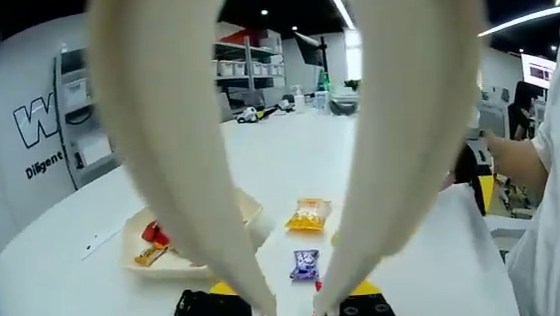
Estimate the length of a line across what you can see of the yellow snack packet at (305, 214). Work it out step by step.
True size ≈ 4.1 cm
Edge pixels: (295, 210), (325, 222)
Apparent size = sqrt((325 - 295)^2 + (222 - 210)^2) = 32 px
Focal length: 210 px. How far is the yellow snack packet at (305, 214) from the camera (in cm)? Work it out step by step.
Distance = focal length * true size / apparent size = 210 * 4.1 / 32 = 26.9 cm
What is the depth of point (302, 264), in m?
0.20
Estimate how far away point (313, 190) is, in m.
0.36
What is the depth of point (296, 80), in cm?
415.6
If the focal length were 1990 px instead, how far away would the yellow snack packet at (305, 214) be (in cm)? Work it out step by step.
Distance = focal length * true size / apparent size = 1990 * 4.1 / 32 = 255.0 cm
